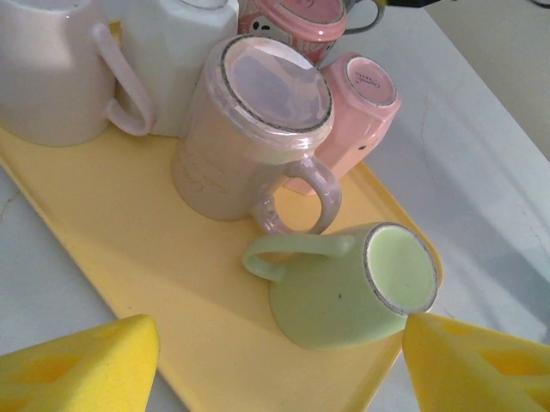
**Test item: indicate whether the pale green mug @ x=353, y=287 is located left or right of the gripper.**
Hmm, right.

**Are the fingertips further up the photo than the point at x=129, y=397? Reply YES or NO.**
YES.

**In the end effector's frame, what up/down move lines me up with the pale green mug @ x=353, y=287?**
Move the gripper 5.8 cm down.

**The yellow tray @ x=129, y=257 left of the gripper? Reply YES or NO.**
YES

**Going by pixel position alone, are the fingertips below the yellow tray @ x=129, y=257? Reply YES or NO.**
YES.

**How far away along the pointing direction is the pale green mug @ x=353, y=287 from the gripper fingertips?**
It's 9.0 cm.

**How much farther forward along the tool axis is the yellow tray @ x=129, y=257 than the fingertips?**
12.4 cm along the approach axis.

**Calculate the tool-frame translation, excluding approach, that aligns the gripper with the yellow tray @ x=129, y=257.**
Move 10.4 cm left and 6.2 cm down.

